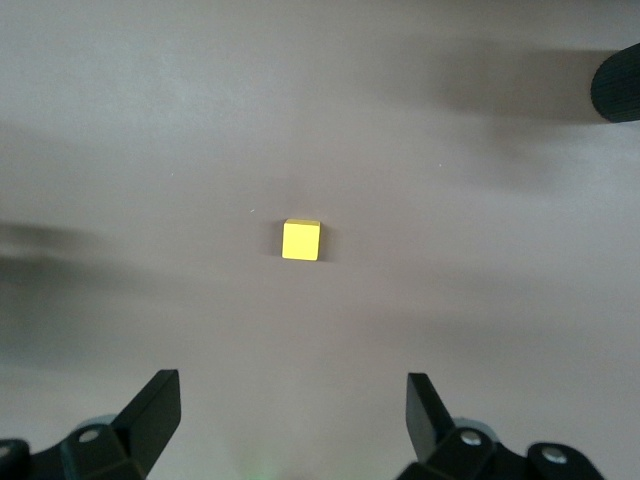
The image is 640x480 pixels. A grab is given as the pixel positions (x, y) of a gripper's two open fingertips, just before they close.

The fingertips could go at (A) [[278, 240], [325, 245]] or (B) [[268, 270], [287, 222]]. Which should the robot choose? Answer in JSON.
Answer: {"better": "A", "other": "finger_hits_object"}

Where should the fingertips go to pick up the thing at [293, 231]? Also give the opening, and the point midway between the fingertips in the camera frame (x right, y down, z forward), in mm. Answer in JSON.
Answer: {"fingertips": [[278, 235], [325, 239]], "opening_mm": 70, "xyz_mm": [-30, -6, 574]}

